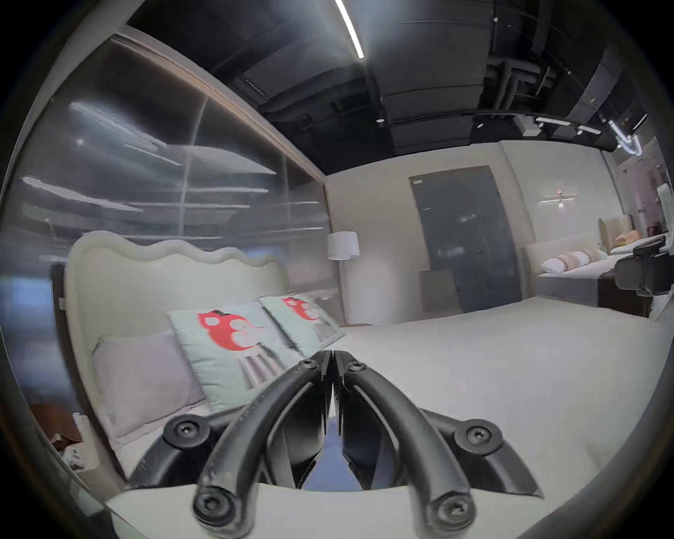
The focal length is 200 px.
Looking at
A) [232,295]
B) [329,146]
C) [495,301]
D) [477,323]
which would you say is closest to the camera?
[477,323]

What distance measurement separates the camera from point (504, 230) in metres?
2.271

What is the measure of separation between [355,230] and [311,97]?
7.222 ft

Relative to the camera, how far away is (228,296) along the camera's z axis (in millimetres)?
1046

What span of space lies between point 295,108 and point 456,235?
10.156 ft

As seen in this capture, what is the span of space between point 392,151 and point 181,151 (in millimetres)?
3025

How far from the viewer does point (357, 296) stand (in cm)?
297.3

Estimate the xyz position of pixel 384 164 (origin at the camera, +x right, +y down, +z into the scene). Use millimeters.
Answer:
(775, -1710, 2926)

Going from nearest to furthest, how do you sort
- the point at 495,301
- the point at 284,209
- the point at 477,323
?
1. the point at 477,323
2. the point at 284,209
3. the point at 495,301

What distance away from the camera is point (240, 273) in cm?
119.6

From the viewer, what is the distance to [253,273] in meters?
1.305

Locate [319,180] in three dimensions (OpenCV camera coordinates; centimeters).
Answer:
(-30.6, -147.9, 312.7)

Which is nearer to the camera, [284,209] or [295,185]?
[284,209]

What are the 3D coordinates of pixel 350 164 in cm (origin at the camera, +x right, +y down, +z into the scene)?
(21.7, -179.8, 313.4)

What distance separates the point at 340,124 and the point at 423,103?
1.831m

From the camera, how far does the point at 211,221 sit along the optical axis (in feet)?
3.601

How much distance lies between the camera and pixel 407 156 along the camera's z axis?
280.0cm

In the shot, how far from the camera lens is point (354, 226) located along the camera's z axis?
3064mm

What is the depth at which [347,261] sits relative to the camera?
3.064 m

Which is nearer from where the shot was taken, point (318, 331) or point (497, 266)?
point (318, 331)

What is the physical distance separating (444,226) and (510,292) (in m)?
1.449

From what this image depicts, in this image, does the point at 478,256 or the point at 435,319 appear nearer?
the point at 435,319

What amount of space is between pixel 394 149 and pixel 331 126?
1.323 metres
